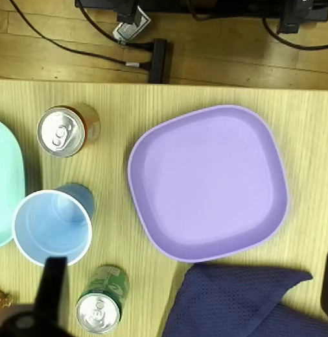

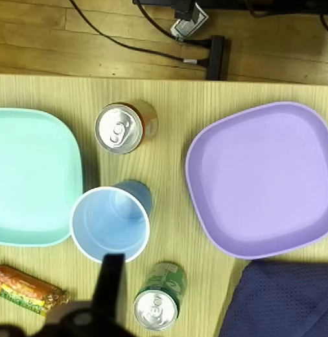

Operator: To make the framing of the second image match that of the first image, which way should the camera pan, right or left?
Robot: right
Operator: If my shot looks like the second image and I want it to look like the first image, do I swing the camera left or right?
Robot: right
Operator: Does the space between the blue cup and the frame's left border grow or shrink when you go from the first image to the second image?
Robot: grow
